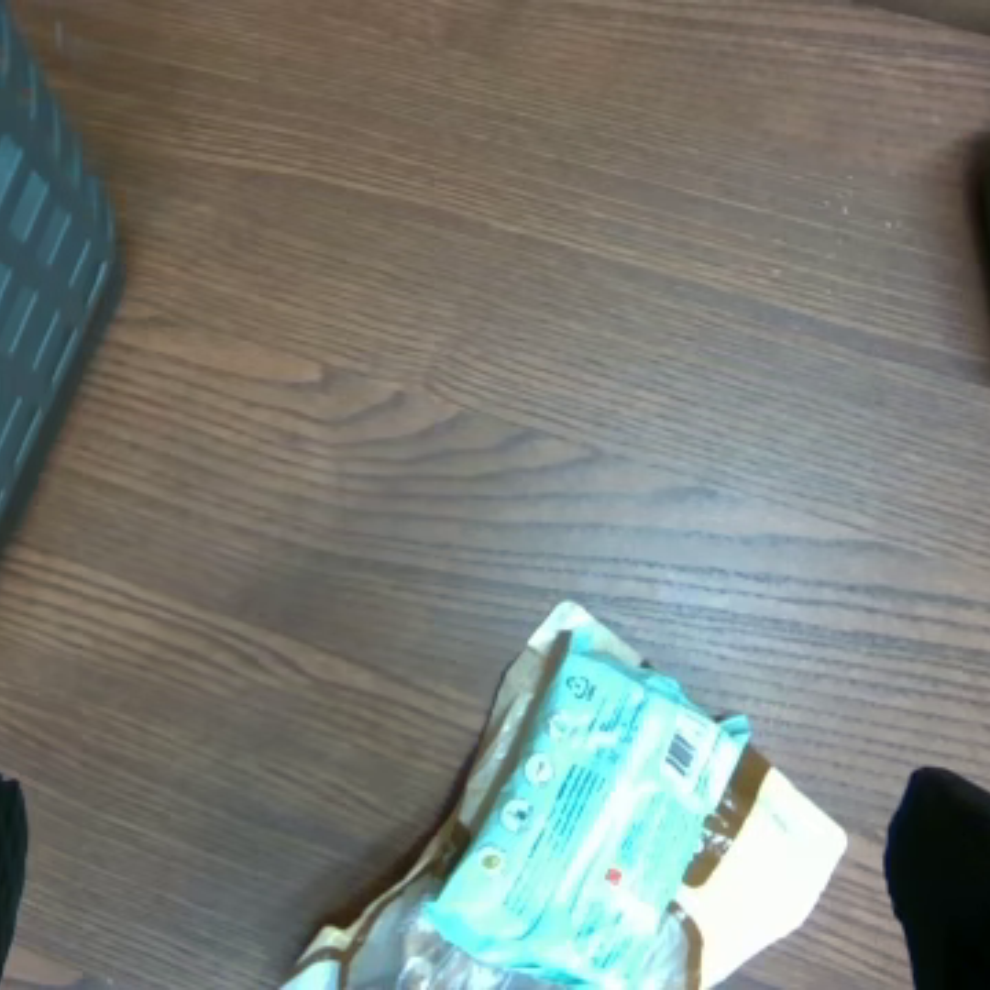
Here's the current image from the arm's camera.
jaw tip to the snack bag at x=633, y=853 distance (centimeters): 26.9
